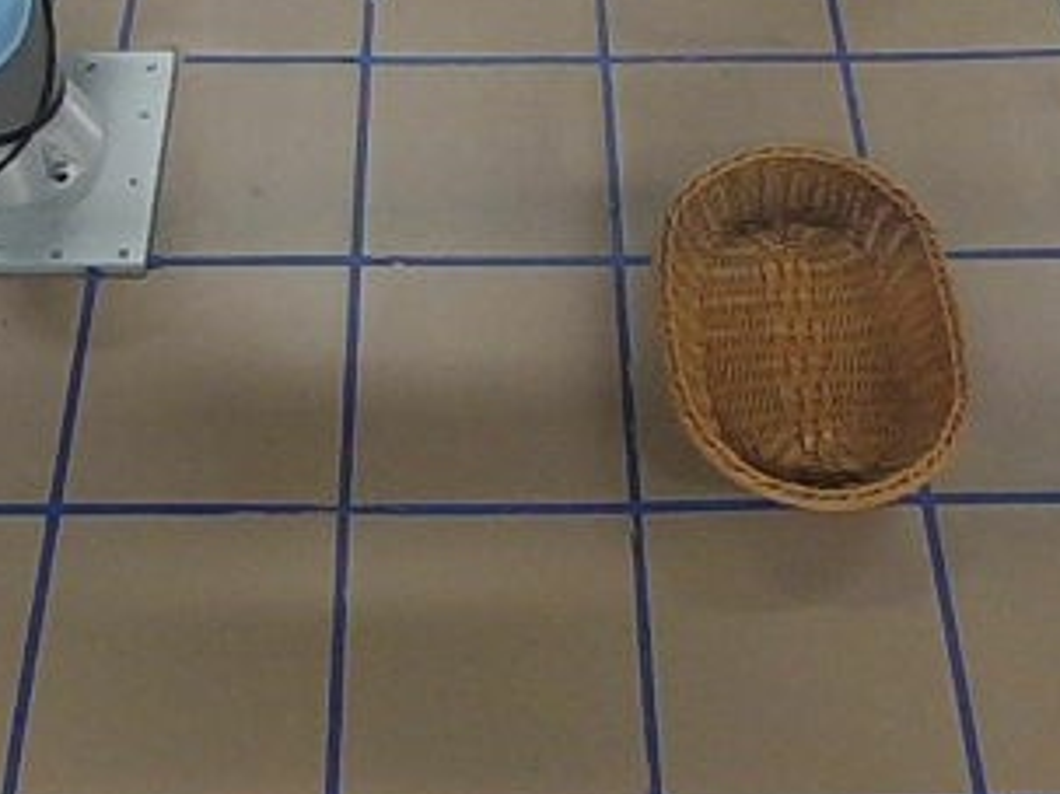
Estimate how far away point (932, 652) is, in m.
1.001
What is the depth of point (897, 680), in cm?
98.9
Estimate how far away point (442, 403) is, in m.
1.112
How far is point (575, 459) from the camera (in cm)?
108.3
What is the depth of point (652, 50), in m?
1.301
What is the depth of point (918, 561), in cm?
103.6
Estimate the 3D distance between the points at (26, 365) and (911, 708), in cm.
78.8
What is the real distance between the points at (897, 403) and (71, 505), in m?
0.696
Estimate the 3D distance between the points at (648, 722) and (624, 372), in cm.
29.8
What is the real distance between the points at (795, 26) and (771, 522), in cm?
54.4
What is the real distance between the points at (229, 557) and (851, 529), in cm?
50.9
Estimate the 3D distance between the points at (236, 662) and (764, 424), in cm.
47.2
